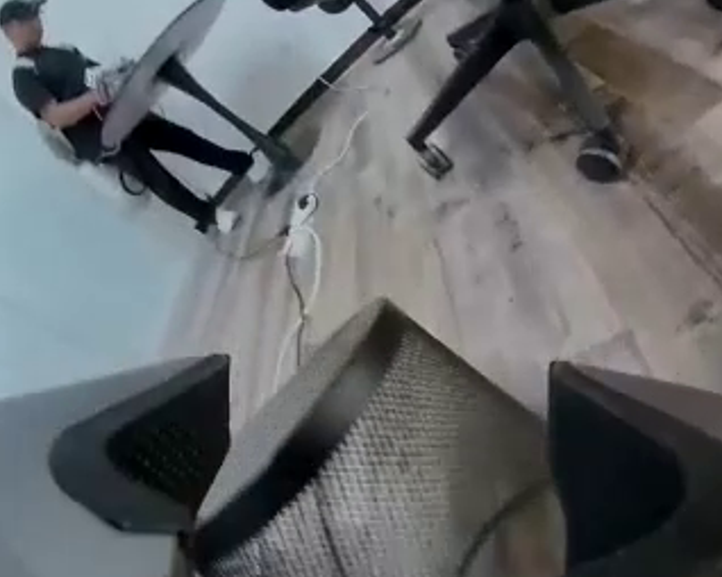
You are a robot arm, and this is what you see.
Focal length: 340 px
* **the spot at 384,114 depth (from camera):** 101.5 centimeters.
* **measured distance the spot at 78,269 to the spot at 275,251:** 130.3 centimeters.
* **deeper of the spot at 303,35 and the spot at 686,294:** The spot at 303,35.
